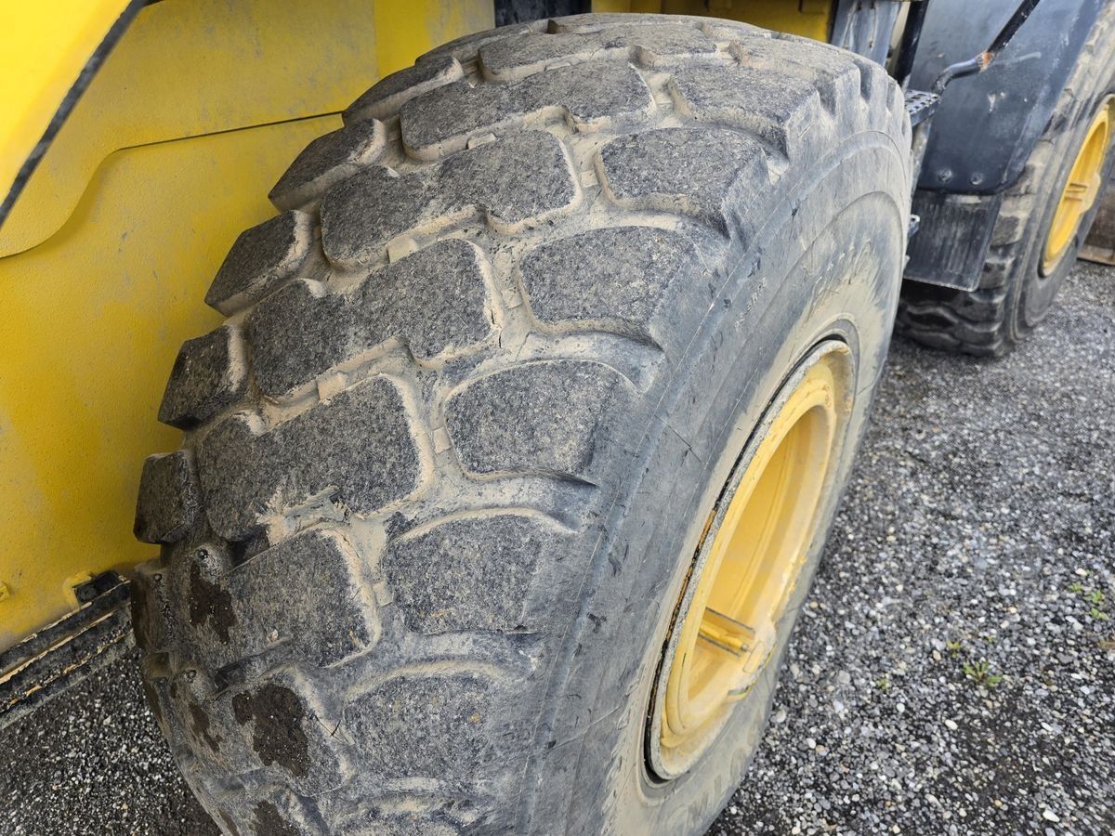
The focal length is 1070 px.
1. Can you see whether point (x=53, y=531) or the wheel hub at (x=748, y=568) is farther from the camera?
Farther: the wheel hub at (x=748, y=568)
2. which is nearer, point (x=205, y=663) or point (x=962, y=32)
That would be point (x=205, y=663).
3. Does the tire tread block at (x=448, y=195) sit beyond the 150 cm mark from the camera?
no
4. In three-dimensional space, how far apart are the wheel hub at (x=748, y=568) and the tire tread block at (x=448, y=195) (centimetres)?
Just about 77.5 cm.
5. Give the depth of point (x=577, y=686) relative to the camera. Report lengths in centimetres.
Maybe 93.8 cm.
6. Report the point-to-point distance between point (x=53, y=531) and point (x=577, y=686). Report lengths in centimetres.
The distance is about 60.9 cm.
